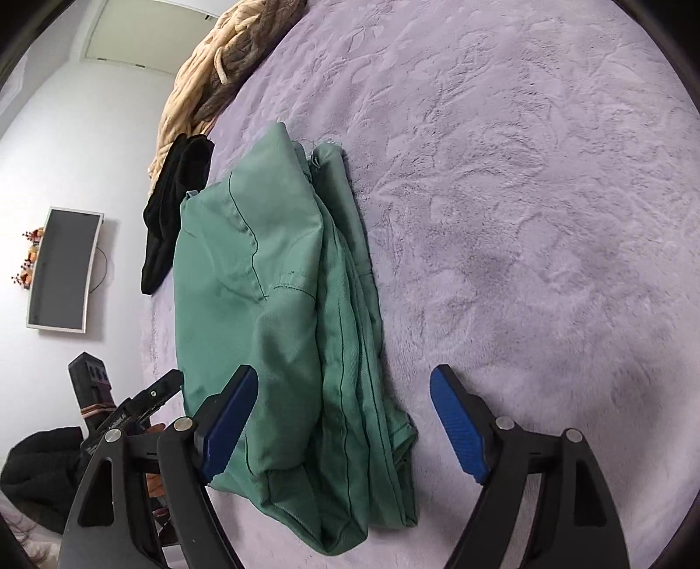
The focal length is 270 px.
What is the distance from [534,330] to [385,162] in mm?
121

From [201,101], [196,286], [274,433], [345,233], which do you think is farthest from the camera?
[201,101]

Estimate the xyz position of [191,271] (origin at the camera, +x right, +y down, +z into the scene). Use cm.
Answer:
(-14.8, -2.6, 23.4)

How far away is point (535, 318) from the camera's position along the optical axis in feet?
0.290

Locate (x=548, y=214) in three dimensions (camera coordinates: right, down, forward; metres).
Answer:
(0.087, -0.035, 0.085)

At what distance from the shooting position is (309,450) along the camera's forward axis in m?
0.136

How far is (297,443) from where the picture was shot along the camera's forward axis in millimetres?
121

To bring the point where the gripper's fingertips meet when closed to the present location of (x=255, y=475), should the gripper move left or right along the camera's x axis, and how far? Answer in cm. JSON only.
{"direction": "left", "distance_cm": 4.3}

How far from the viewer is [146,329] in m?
0.663

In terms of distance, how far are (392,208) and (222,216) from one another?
0.467ft

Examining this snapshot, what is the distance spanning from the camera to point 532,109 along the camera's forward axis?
83 millimetres

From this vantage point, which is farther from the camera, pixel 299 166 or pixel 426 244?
pixel 299 166

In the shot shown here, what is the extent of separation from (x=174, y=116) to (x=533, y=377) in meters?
0.805

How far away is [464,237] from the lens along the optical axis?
11.1 centimetres

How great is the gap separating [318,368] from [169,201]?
0.463m

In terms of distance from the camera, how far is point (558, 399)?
3.02 inches

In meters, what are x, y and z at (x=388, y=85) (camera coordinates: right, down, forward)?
(0.033, -0.154, 0.147)

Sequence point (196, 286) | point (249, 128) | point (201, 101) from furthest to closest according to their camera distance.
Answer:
1. point (201, 101)
2. point (249, 128)
3. point (196, 286)

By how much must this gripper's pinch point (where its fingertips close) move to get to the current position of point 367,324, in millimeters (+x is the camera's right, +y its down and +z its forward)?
(12, -23, 7)

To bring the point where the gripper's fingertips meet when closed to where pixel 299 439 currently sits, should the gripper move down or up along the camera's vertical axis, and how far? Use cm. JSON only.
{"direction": "down", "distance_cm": 3.6}

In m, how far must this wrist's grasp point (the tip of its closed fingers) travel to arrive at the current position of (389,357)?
0.025

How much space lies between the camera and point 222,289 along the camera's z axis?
8.05 inches

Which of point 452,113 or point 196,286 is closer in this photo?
point 452,113

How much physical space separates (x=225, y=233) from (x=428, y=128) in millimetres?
168

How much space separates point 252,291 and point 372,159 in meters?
0.120

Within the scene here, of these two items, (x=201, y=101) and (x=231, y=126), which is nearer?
(x=231, y=126)

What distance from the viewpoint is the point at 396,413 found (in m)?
0.126
